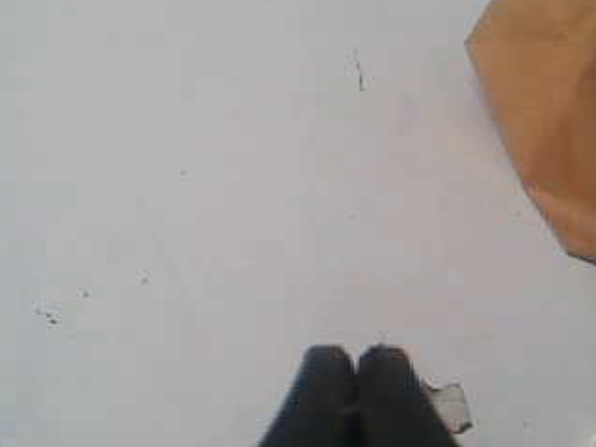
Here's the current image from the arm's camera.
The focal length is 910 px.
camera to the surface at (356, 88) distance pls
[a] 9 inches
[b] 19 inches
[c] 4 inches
b
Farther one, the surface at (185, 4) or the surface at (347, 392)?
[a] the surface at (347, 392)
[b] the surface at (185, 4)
b
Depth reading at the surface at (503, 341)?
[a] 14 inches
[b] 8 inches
a
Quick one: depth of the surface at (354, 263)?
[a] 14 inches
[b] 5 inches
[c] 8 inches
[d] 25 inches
a
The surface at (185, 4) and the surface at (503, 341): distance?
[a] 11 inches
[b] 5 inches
a
